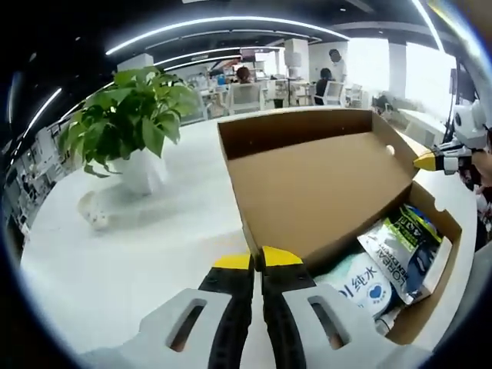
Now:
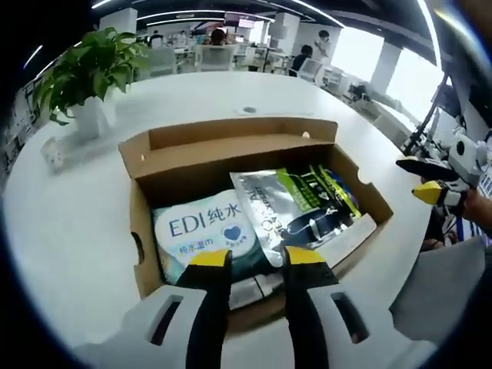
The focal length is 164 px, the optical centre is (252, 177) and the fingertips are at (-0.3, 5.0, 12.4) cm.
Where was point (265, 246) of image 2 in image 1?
[400, 293]
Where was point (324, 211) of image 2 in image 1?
[420, 245]
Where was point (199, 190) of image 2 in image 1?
[329, 260]
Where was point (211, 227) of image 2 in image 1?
[358, 294]
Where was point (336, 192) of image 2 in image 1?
[421, 225]
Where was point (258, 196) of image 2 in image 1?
[384, 252]
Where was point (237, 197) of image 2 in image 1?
[370, 259]
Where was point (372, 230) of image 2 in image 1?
[450, 249]
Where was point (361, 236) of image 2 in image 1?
[445, 257]
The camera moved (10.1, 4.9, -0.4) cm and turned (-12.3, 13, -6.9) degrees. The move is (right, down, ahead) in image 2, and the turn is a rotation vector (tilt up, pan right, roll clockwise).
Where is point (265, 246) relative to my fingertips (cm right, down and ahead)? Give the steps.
Same point in image 1: (400, 293)
Lens distortion: too large to triangulate
Depth ≈ 13.9 cm
Right of the camera ≈ 1.1 cm
Down from the camera ≈ 6.3 cm
Offset = (right, down, depth) − fingertips = (1.1, 6.3, 13.9) − (-0.3, 5.0, 12.4) = (1.4, 1.3, 1.5) cm
Between the fingers? maybe
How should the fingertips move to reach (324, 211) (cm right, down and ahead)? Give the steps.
Same point in image 1: (420, 245)
Lens distortion: too large to triangulate
Depth ≈ 18.6 cm
Right of the camera ≈ 8.9 cm
Down from the camera ≈ 4.1 cm
Offset = (right, down, depth) − fingertips = (8.9, 4.1, 18.6) − (-0.3, 5.0, 12.4) = (9.2, -0.9, 6.2) cm
Between the fingers? no
